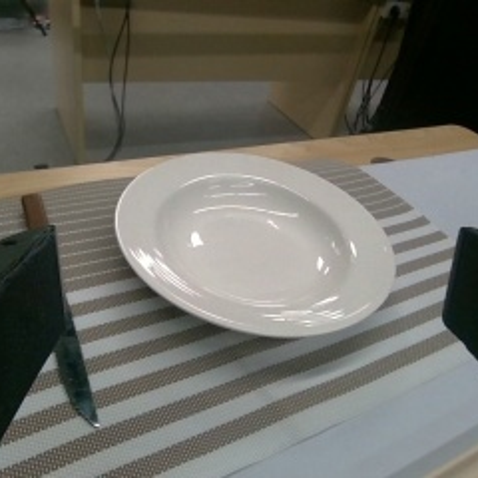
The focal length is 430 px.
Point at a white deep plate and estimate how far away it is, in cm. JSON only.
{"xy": [253, 238], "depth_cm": 36.3}
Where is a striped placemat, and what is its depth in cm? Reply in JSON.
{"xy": [204, 367], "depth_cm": 26.8}
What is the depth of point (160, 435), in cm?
23.2
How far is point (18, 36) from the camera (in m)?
2.582
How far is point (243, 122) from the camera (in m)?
2.120
